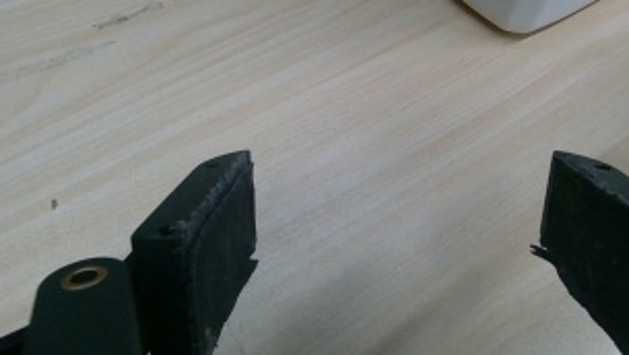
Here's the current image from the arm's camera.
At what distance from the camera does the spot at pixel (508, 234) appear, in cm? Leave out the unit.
14.1
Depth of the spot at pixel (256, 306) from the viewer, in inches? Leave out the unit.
5.3
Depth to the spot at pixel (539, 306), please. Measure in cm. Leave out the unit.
13.0
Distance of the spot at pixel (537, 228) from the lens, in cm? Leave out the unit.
14.1
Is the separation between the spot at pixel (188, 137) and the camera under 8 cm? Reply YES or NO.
NO
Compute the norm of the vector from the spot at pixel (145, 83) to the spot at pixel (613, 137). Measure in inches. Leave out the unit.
7.0
